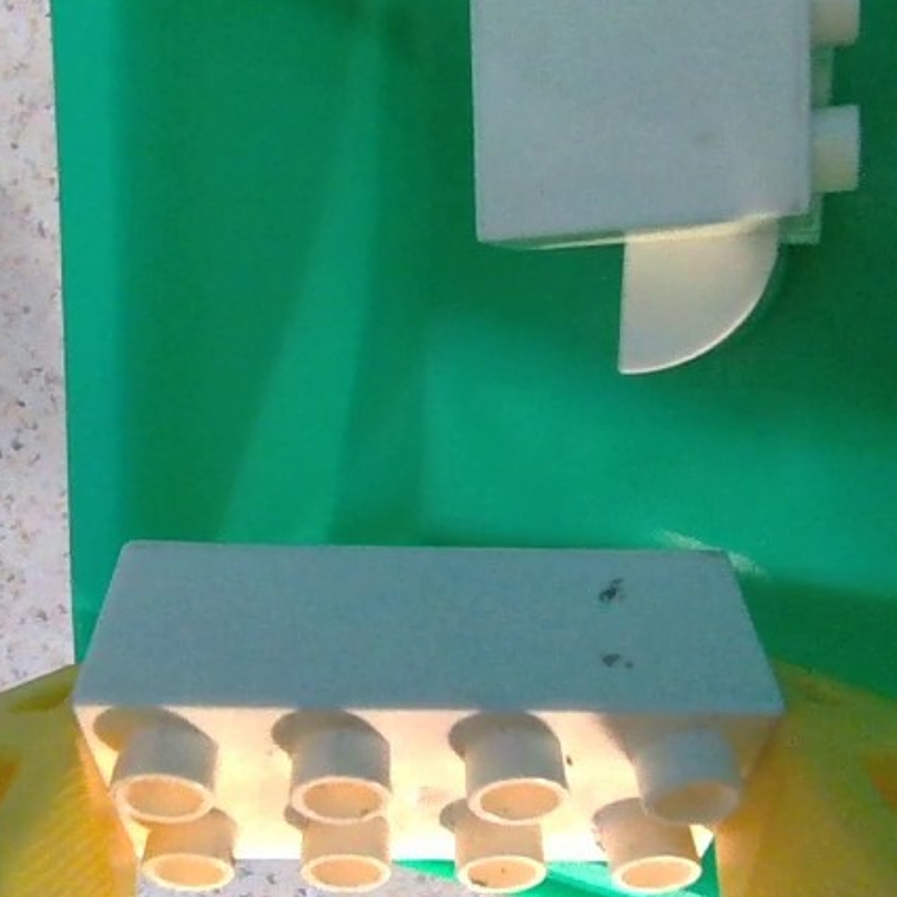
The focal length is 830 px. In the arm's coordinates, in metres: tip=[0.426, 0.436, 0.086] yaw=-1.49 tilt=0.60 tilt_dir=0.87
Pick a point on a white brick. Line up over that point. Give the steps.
White brick: at (417, 701)
Where the gripper would land: (432, 709)
Gap right in the picture ~ 0.007 m
Gap up in the picture ~ 0.008 m
Picture right, in the arm's axes = (cos(yaw), sin(yaw)) = (cos(-1.49), sin(-1.49)) = (0.081, -0.997)
Picture up, in the arm's axes = (-sin(yaw), cos(yaw)) = (0.997, 0.081)
Move = gap right * picture right + gap up * picture up = 0.007 * (0.081, -0.997) + 0.008 * (0.997, 0.081) = (0.009, -0.006) m
Target = tip + move = (0.426, 0.436) + (0.009, -0.006) = (0.435, 0.430) m
Length of the move = sqrt(0.009**2 + (-0.006)**2) = 0.011 m
Lined up already (within 0.02 m)? 0.011 < 0.02, so yes
